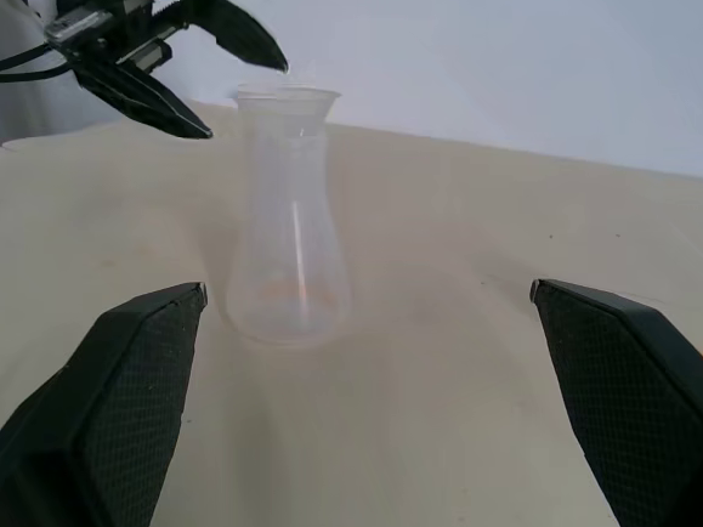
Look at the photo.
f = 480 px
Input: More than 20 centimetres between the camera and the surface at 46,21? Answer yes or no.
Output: Yes.
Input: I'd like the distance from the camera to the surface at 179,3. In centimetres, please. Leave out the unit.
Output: 27.4
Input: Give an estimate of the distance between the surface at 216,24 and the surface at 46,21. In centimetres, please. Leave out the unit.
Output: 8.8
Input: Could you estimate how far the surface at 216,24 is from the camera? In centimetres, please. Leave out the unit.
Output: 28.4
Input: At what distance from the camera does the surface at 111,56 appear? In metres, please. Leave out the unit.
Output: 0.239
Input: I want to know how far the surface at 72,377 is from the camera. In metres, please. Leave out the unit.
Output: 0.062
